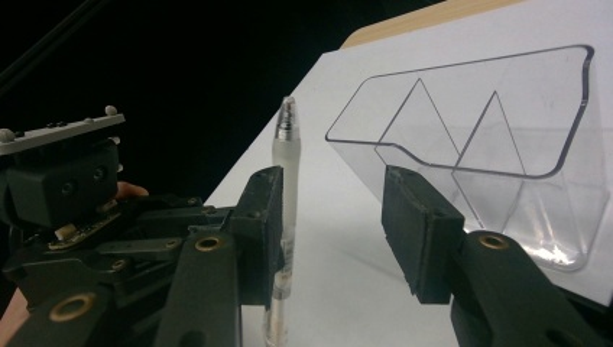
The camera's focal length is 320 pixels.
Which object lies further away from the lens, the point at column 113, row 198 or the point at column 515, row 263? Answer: point at column 113, row 198
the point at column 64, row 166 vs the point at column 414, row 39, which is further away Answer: point at column 414, row 39
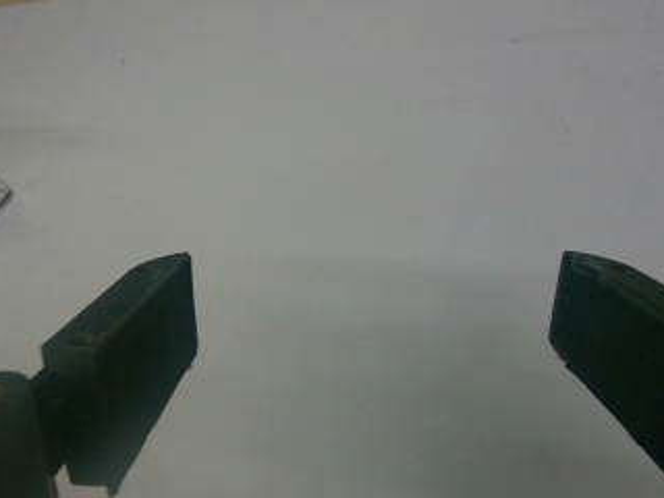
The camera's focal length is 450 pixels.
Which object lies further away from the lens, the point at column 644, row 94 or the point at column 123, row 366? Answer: point at column 644, row 94
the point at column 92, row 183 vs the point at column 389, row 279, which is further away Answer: point at column 92, row 183
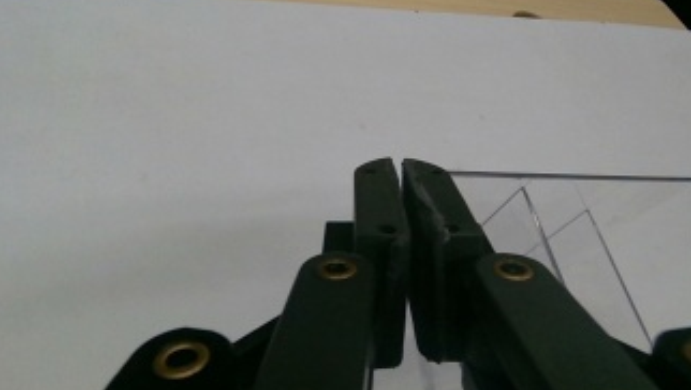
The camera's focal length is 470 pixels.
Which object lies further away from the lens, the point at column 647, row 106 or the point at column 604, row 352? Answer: point at column 647, row 106
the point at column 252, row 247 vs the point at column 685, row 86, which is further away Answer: point at column 685, row 86
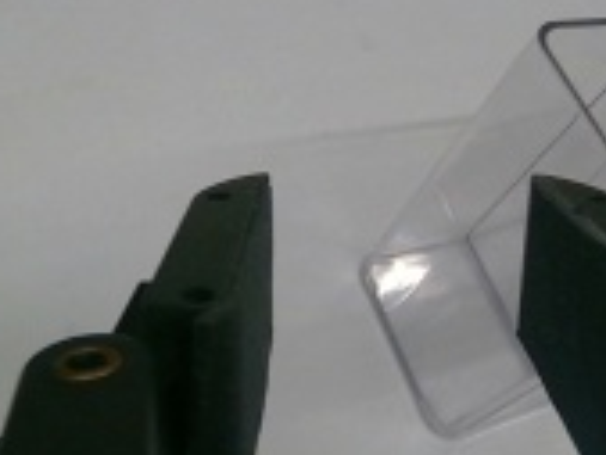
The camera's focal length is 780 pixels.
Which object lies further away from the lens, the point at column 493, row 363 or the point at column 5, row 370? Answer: point at column 493, row 363
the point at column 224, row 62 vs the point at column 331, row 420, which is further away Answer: point at column 224, row 62
